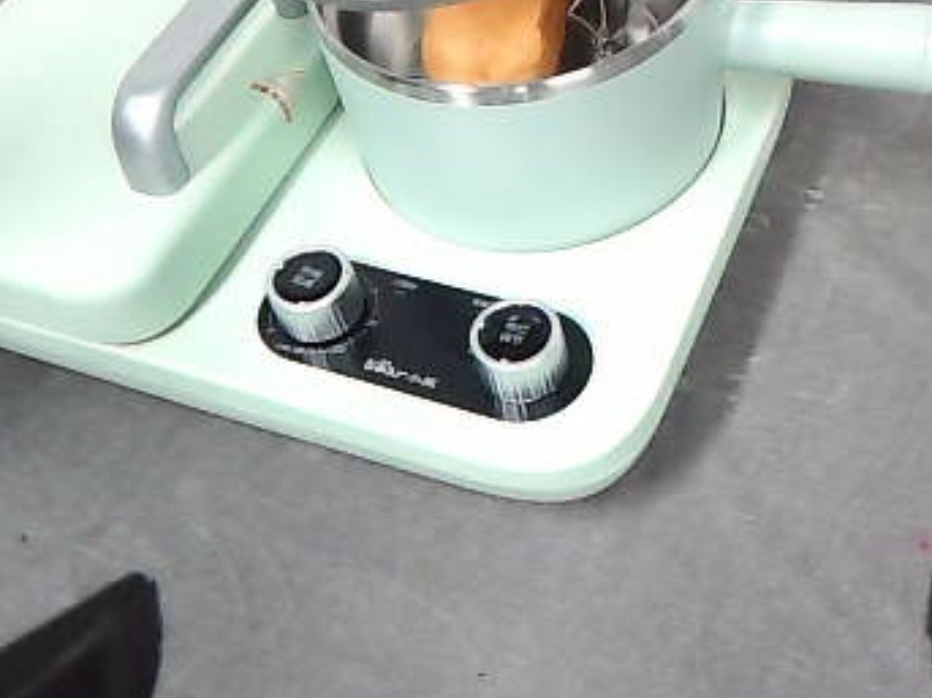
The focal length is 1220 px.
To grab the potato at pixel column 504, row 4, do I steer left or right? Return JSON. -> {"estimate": "left"}
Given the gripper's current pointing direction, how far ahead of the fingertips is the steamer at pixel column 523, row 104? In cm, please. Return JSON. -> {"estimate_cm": 30.8}
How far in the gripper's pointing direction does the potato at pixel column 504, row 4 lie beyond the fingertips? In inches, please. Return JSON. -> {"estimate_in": 13.9}
